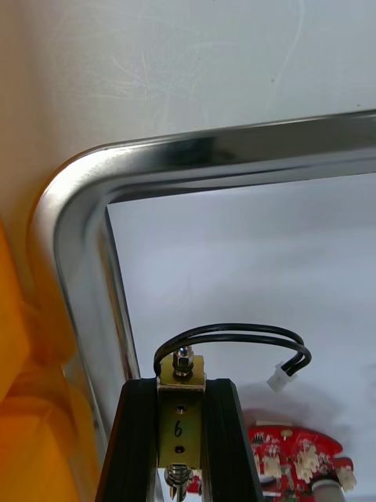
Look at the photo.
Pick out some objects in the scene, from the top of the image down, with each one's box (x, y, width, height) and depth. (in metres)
metal tray: [27, 111, 349, 341], 0.120 m
orange plastic object: [5, 365, 95, 135], 0.165 m
red circuit board: [248, 425, 105, 77], 0.158 m

